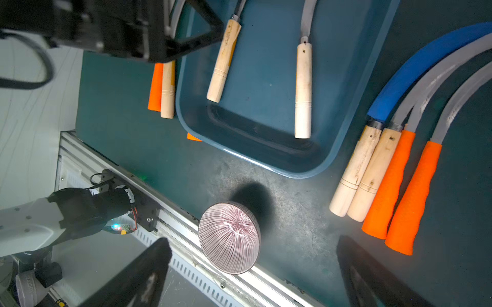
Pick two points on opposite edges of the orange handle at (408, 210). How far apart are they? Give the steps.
Actual size ≈ 14.4 cm
Edge pixels: (397, 251), (428, 141)
Size in the image = √((428 − 397)² + (251 − 141)²) = 114 px
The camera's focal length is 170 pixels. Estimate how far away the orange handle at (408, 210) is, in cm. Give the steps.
Depth = focal length × actual size ÷ size in the image = 170 × 14.4 ÷ 114 = 21.5 cm
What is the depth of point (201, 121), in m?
0.30
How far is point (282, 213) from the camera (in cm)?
30.5
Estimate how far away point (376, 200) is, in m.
0.24
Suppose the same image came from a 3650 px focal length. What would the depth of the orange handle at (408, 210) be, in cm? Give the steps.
Depth = focal length × actual size ÷ size in the image = 3650 × 14.4 ÷ 114 = 461.1 cm
